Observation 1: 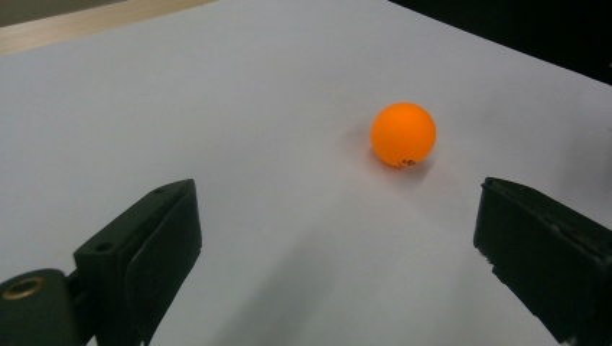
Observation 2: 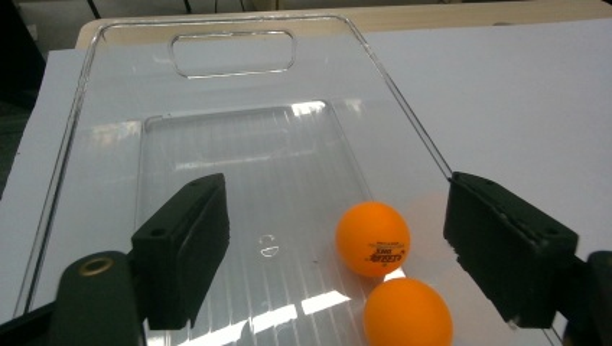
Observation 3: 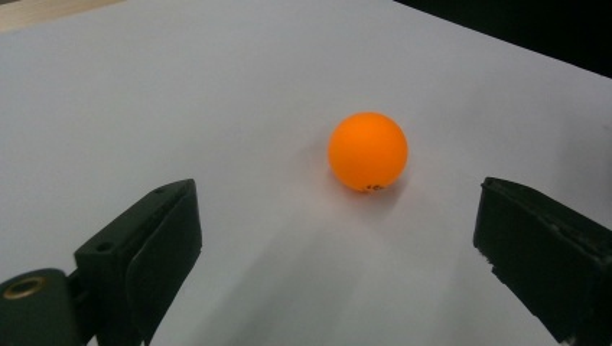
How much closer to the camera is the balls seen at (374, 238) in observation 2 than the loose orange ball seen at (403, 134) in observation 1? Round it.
1 inch
